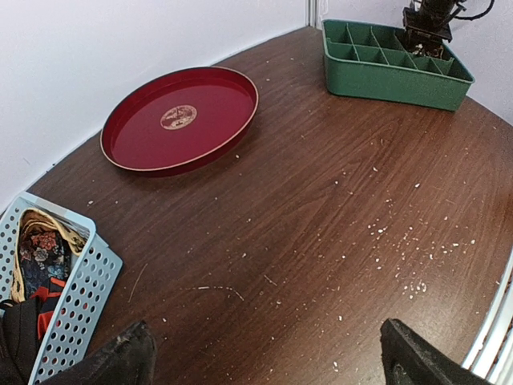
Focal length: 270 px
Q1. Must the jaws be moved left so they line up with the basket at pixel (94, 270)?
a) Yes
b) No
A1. a) Yes

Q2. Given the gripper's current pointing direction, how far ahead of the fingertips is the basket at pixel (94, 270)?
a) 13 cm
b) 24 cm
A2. a) 13 cm

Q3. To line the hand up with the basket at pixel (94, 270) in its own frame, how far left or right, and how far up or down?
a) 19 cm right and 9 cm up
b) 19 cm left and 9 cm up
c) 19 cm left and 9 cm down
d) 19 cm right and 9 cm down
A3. c) 19 cm left and 9 cm down

